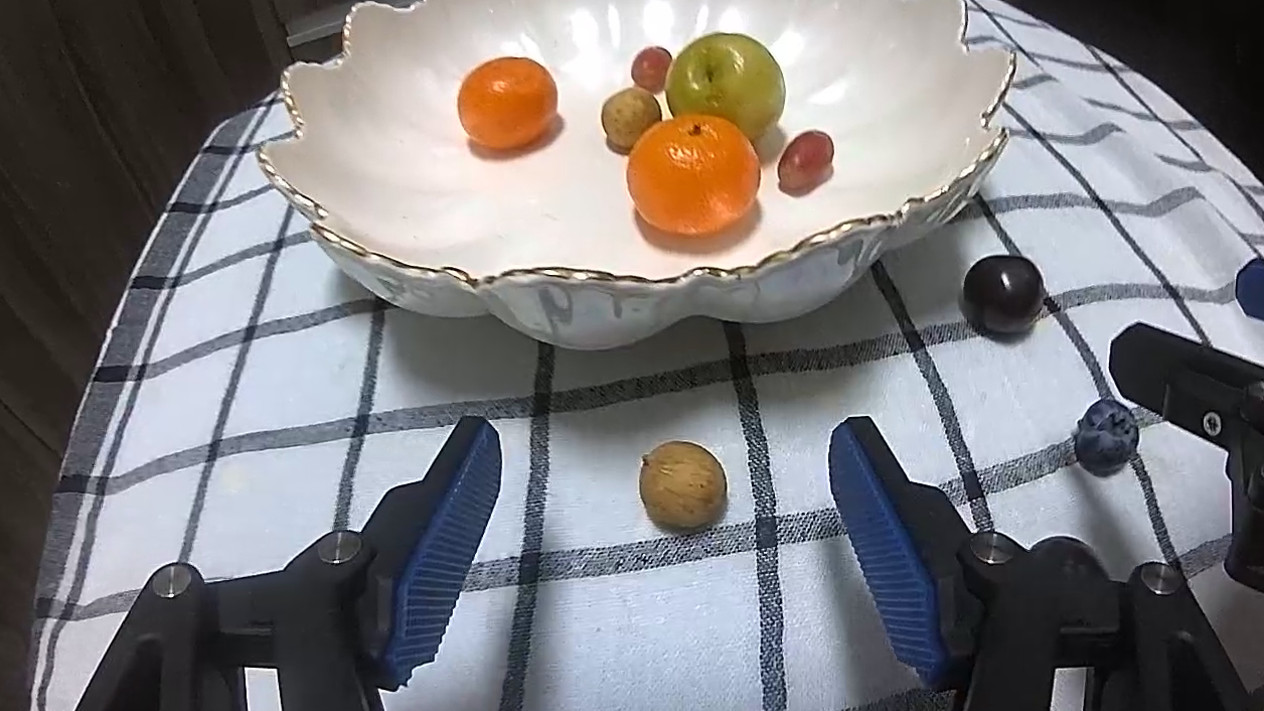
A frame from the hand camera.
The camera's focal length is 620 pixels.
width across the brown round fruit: 2.2 centimeters
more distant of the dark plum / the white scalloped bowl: the dark plum
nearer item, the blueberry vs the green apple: the blueberry
